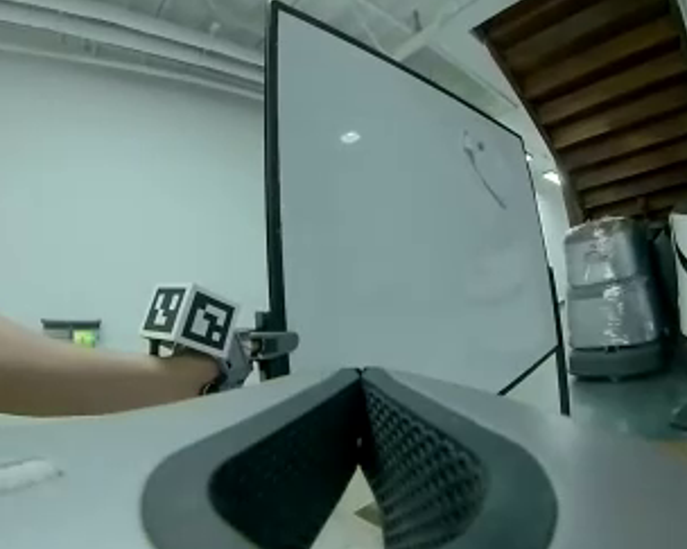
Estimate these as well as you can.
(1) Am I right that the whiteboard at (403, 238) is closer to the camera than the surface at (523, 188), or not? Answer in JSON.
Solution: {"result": true}
